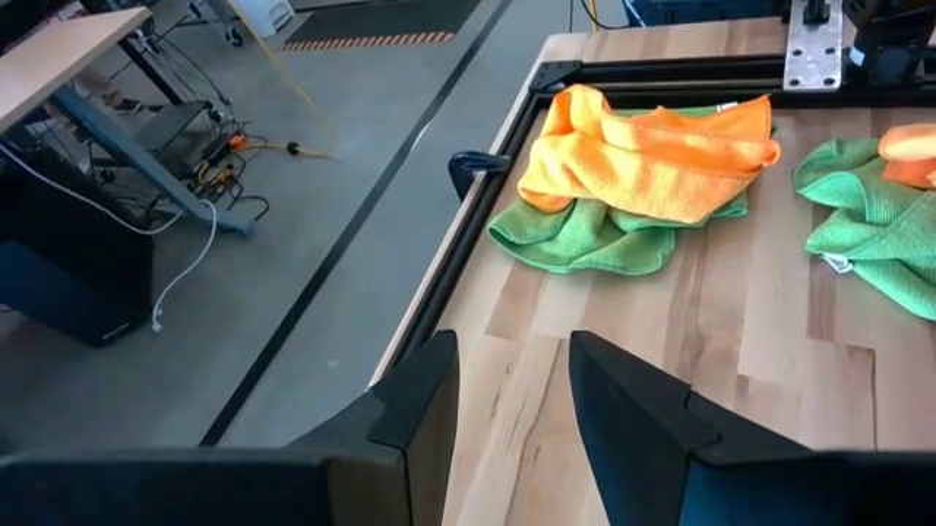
How far is the fingertip position from the lime green towel at (875, 238)?
Answer: 39.6 centimeters
